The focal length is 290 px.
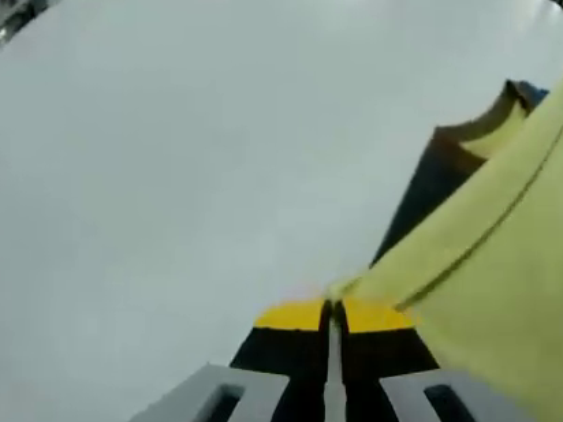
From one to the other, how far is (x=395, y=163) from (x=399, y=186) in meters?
0.02

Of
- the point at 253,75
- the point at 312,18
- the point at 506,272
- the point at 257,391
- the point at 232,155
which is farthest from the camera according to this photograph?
the point at 312,18

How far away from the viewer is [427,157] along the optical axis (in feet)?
0.56

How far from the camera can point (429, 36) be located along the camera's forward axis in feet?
0.78

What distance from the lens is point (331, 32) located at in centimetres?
24.5

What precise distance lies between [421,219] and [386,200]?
0.02m

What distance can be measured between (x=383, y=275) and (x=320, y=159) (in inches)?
3.33

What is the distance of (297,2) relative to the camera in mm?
281

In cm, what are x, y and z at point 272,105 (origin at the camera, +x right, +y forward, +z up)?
(-0.8, 20.5, 7.7)

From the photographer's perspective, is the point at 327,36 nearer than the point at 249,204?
No

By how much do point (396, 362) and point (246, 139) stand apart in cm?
16.3

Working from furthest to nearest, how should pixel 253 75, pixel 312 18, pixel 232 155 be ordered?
pixel 312 18
pixel 253 75
pixel 232 155

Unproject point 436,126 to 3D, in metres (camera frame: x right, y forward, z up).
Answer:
(0.111, 0.182, 0.060)

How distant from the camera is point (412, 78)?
209 millimetres

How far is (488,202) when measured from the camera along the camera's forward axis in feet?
0.47

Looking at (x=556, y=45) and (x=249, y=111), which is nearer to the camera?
(x=249, y=111)

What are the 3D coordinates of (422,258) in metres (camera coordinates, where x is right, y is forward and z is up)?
(0.071, 0.134, -0.026)

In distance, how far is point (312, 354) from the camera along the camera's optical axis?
0.254 ft

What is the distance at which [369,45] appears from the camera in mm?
231

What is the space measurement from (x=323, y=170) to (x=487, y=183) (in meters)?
0.11

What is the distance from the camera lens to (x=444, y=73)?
0.21 meters

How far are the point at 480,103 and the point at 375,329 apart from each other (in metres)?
0.22

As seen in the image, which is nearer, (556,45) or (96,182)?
(96,182)
